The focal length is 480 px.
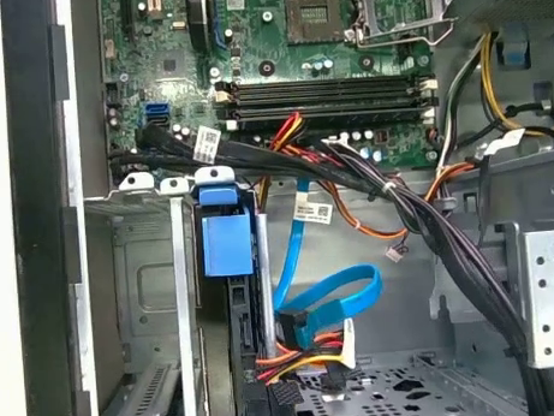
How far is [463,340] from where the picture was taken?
0.357 m

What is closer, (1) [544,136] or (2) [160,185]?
(2) [160,185]

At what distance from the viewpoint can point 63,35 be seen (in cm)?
19.4

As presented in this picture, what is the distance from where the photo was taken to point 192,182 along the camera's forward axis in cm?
21.0

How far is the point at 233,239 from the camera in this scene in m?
0.209

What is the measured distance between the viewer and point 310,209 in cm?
31.3

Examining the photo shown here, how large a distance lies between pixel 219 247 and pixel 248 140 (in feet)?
0.509

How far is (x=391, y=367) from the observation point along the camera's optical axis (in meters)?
0.365

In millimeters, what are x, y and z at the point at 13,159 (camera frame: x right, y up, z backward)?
(-106, 20, -183)

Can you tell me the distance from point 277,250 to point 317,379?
9.7cm

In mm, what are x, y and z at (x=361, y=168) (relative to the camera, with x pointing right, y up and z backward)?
(51, 24, -301)

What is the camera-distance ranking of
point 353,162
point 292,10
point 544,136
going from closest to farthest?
point 353,162
point 544,136
point 292,10

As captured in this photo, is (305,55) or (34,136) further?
(305,55)

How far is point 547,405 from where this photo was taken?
0.233 meters

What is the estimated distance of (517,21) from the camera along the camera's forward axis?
0.347 m

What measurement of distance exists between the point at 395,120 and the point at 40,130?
10.23 inches

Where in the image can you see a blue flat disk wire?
[331, 292]

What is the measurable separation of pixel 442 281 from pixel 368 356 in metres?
0.093
